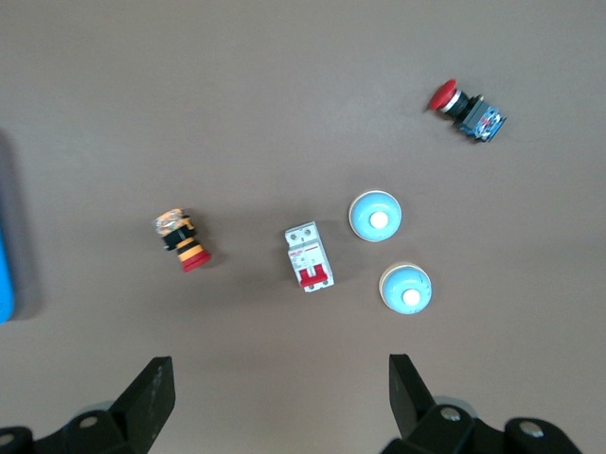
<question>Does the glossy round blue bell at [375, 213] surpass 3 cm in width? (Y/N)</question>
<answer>Y</answer>
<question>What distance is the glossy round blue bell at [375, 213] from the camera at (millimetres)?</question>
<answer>422</answer>
